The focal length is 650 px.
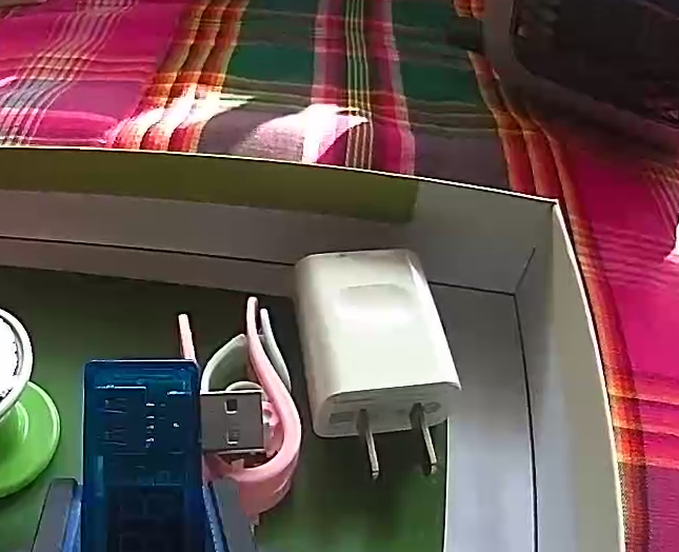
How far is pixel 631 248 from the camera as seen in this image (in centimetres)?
21.7

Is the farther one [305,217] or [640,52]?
[640,52]

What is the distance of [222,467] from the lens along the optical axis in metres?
0.122

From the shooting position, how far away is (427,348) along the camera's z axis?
5.65 inches

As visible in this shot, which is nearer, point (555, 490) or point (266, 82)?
point (555, 490)

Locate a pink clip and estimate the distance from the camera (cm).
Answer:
[272, 442], 12.8 cm

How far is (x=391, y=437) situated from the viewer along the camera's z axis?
15.0 centimetres

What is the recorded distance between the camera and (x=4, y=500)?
0.124 meters

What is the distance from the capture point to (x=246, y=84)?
26.1cm

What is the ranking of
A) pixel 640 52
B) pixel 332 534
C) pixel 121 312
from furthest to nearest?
pixel 640 52
pixel 121 312
pixel 332 534

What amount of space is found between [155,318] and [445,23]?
0.248 m

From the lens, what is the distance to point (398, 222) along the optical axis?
0.169m

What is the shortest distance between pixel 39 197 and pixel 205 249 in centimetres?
5.0

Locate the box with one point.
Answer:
(540, 369)

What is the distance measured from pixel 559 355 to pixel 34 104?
0.683ft

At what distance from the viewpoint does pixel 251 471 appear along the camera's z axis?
0.123 meters

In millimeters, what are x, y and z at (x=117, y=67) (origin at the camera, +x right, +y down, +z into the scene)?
(-93, -94, 266)

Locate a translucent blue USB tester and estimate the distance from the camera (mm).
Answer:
(145,474), 112 mm

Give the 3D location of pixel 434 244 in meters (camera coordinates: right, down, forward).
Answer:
(0.026, -0.008, 0.173)

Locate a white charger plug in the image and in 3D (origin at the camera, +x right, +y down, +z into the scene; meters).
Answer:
(372, 337), at (0.007, 0.013, 0.143)

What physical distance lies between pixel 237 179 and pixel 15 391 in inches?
3.10
